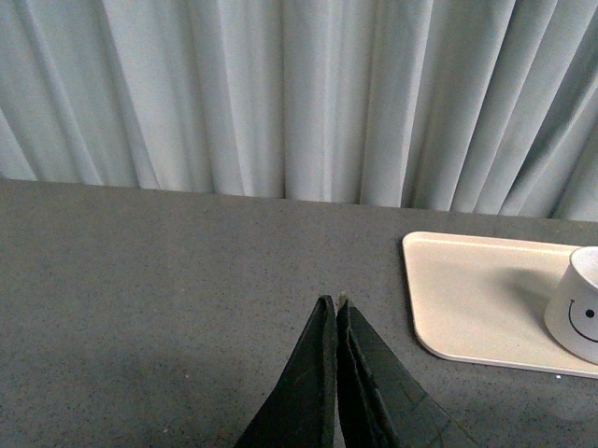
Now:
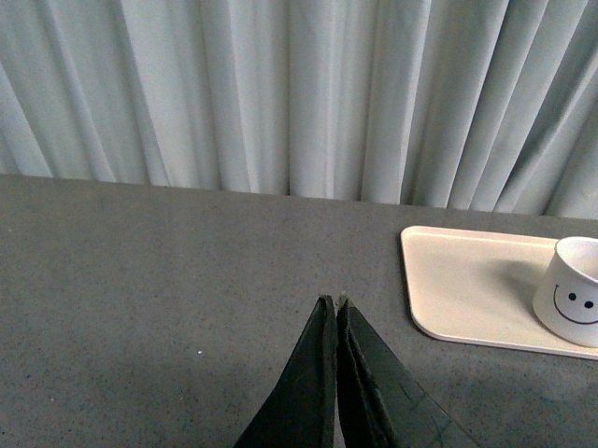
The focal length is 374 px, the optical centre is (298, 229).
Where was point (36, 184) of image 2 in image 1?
[20, 188]
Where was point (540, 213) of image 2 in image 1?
[547, 215]
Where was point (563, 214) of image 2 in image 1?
[572, 216]
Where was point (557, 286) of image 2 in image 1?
[572, 300]
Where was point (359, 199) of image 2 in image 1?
[357, 202]
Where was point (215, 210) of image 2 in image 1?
[207, 215]
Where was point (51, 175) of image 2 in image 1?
[35, 178]
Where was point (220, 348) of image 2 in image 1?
[208, 371]
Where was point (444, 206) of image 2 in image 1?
[447, 209]
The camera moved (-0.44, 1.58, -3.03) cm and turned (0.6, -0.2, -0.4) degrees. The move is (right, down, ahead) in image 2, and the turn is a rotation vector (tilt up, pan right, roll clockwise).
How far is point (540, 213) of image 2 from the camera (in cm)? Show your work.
Match in image 1: (547, 215)
Lens distortion: small
With the camera's turn undone = (547, 215) rotated by (-0.6, 0.2, 0.4) degrees = (549, 221)
Disparity in x = 549 - 540 = 9 px, too small to triangulate
Estimated depth ≈ 67.5 cm
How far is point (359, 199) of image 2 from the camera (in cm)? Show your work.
Match in image 1: (357, 202)
Lens distortion: small
With the camera's turn undone = (357, 202) rotated by (-0.6, 0.2, 0.4) degrees = (358, 206)
Disparity in y = 206 - 199 = 7 px, too small to triangulate
Estimated depth ≈ 69.7 cm
